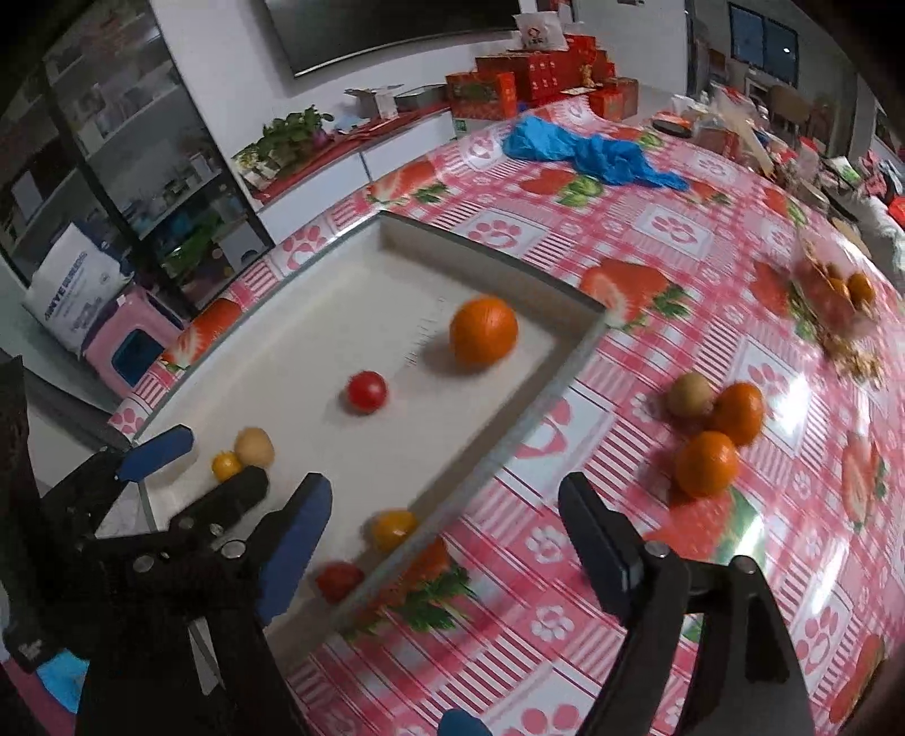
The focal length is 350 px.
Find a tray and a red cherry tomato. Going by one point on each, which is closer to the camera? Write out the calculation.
Tray: pixel (375, 302), depth ≈ 25.3 cm
Red cherry tomato: pixel (366, 389), depth ≈ 18.9 cm
Depths: 18.9 < 25.3
Answer: red cherry tomato
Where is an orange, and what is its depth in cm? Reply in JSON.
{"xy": [708, 461], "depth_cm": 12.4}
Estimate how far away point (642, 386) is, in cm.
18.1
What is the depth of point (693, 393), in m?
0.15
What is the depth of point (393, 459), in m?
0.18
